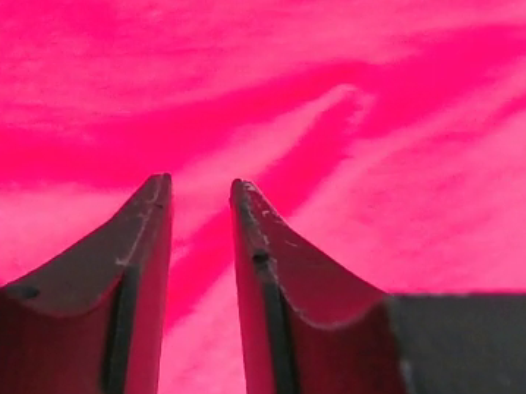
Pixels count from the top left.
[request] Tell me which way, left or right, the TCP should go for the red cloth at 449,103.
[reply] right
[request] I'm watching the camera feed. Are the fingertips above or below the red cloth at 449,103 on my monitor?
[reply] below
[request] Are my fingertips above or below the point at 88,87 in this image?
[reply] below
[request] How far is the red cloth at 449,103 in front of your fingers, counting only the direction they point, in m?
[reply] 0.119 m
